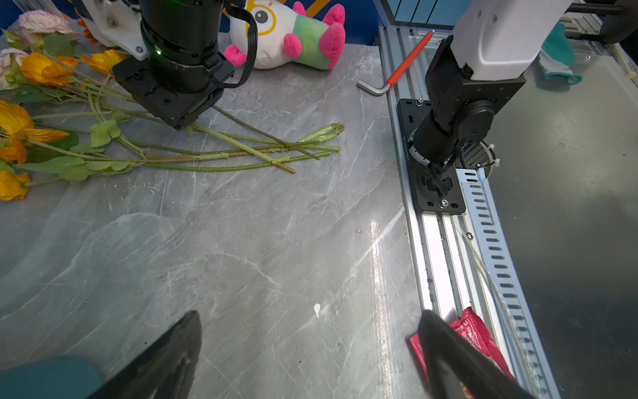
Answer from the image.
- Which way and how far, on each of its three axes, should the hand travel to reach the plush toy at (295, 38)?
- Left: 1.8 centimetres, then up: 13.7 centimetres, then forward: 36.0 centimetres.
